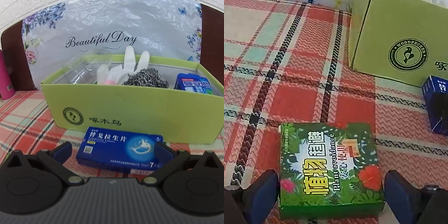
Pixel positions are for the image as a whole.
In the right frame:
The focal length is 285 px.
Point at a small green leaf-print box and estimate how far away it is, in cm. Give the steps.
Pixel: (329, 169)
Edges: (280, 170), (381, 170)
Size in pixels = 381 - 280 = 101 px
Actual size ~ 5.7 cm
Depth = focal length * actual size / size in pixels = 285 * 5.7 / 101 = 16.1 cm
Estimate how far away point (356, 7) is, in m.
0.303
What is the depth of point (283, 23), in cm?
30.3
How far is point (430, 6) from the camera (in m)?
0.209
